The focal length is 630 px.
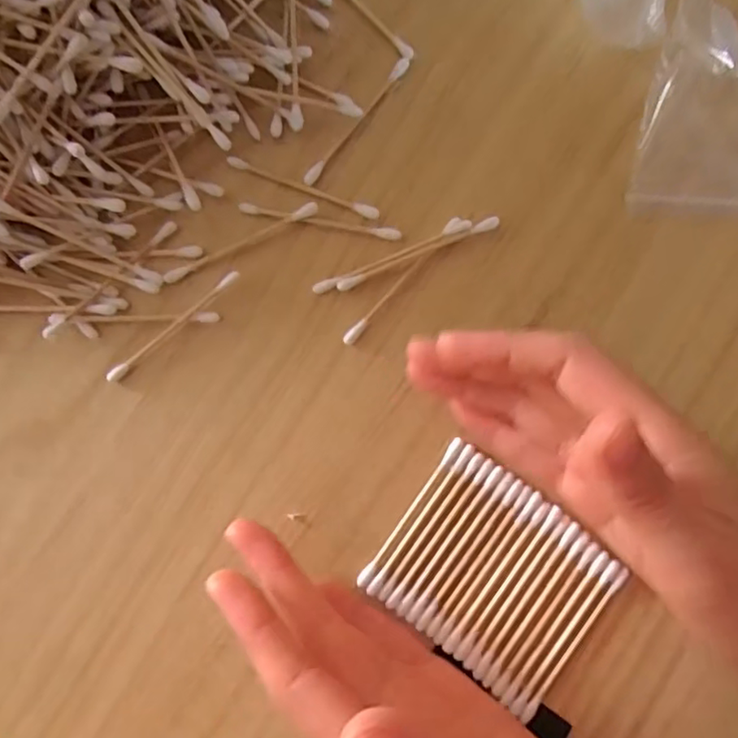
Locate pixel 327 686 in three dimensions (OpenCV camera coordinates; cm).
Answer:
(-1.3, 9.7, 19.3)

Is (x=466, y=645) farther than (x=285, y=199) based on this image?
No

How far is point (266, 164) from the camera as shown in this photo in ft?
0.906

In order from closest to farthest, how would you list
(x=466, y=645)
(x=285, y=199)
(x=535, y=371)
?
(x=535, y=371)
(x=466, y=645)
(x=285, y=199)

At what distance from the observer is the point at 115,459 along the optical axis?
0.874 ft

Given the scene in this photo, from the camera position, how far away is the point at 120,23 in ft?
0.798

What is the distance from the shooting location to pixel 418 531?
25.5 cm

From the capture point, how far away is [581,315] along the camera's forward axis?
263 millimetres

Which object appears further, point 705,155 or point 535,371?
point 705,155

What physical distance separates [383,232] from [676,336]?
130 millimetres

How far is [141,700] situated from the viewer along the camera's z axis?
0.255m

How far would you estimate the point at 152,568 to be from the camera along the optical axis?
0.259 m

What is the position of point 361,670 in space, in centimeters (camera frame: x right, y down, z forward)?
(-0.3, 10.3, 21.4)

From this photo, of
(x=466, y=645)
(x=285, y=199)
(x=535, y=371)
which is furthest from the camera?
(x=285, y=199)

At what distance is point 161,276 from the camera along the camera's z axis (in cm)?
27.0

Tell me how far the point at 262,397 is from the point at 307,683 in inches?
4.57

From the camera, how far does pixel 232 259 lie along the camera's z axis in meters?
0.271

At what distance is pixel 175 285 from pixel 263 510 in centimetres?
10.3

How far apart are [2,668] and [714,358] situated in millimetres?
321

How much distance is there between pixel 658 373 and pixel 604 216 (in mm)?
70

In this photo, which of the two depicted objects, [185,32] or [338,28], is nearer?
[185,32]

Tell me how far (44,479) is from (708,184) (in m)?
0.306

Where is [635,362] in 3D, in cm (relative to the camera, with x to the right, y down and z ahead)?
(11.1, -0.3, 26.1)
